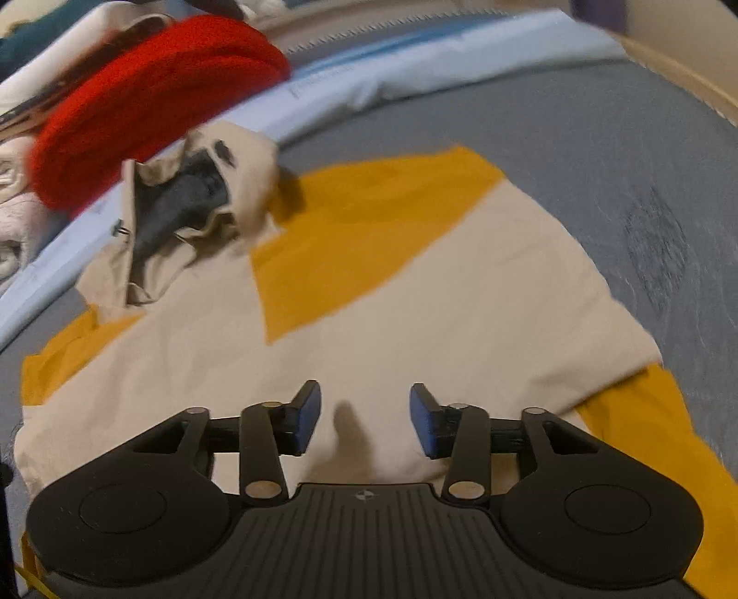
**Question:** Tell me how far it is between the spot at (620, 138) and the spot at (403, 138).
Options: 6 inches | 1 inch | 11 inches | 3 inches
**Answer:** 11 inches

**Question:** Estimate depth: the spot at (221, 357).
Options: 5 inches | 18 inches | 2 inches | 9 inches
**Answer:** 9 inches

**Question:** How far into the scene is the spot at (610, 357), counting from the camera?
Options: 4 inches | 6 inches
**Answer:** 6 inches

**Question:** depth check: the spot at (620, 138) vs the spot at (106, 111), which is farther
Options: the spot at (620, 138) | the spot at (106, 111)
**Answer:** the spot at (106, 111)

